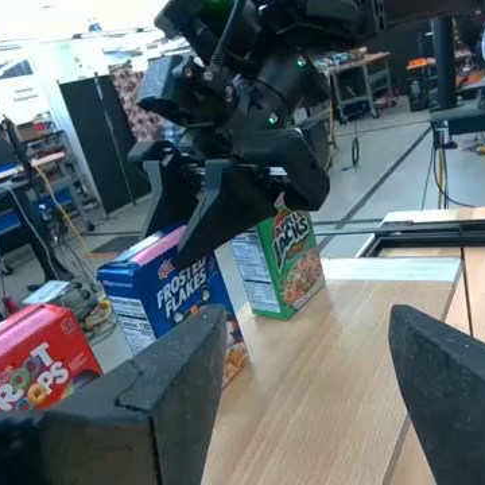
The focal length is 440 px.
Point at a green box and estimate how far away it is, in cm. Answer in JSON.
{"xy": [275, 249], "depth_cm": 38.7}
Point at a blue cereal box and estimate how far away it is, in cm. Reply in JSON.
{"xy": [159, 294], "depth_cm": 28.6}
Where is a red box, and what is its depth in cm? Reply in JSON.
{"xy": [24, 364], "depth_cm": 21.9}
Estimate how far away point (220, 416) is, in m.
0.311
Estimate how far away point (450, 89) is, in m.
1.153
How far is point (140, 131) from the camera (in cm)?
563.8
